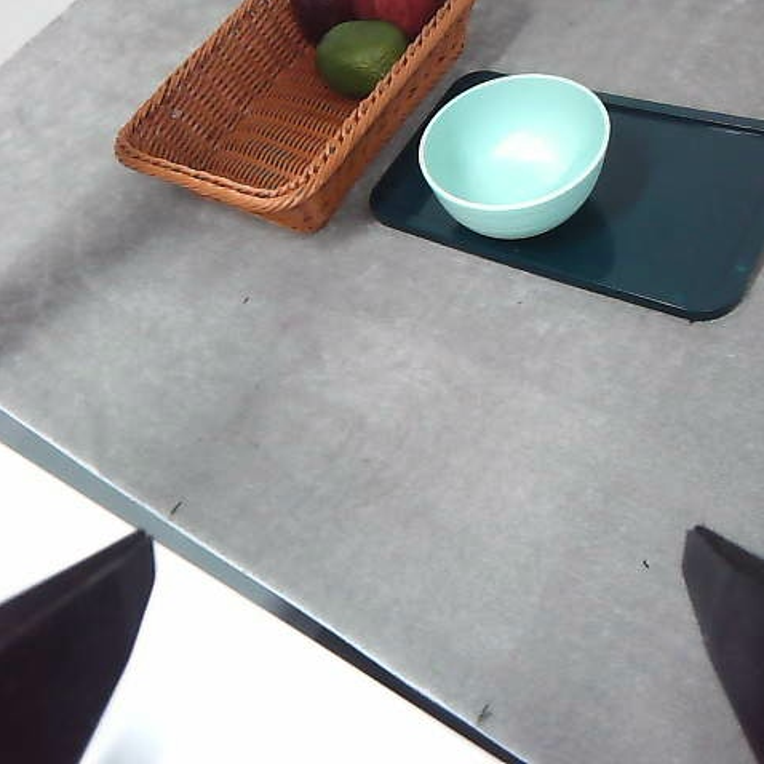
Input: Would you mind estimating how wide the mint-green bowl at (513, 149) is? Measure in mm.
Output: approximately 121 millimeters
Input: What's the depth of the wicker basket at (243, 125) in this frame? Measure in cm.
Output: approximately 60.5 centimeters
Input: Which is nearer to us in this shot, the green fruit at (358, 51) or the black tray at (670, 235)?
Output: the black tray
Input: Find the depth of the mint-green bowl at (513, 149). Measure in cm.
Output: approximately 50.6 centimeters
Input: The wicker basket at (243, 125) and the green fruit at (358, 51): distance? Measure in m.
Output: approximately 0.123 meters
